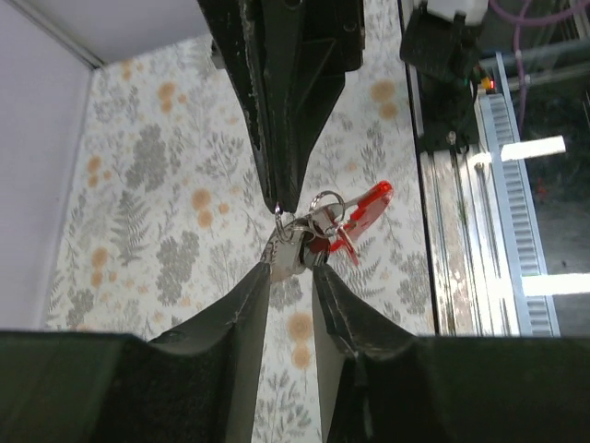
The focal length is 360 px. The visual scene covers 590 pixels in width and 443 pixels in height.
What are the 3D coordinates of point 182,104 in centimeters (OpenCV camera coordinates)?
(-23.0, -24.4, 71.7)

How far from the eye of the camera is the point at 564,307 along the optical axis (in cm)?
40.9

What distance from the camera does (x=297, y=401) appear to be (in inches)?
19.02

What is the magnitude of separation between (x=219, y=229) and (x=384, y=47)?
409 mm

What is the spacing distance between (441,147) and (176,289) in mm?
470

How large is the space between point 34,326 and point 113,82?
1.796 ft

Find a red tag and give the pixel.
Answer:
(365,205)

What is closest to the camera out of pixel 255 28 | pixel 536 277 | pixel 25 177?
pixel 255 28

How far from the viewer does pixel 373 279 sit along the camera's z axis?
494 mm

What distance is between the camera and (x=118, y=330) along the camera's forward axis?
0.618 meters

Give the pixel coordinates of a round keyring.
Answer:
(325, 202)

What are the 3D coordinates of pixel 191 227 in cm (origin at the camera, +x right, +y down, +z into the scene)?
(-18.4, 0.2, 62.4)

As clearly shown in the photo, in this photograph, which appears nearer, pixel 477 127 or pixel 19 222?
pixel 477 127

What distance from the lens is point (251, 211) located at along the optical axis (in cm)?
59.1

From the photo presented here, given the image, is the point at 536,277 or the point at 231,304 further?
the point at 536,277

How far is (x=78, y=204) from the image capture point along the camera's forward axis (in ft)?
2.436

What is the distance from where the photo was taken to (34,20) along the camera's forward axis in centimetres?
75.5

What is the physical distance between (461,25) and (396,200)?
225 millimetres

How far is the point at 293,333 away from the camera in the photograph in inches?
20.11
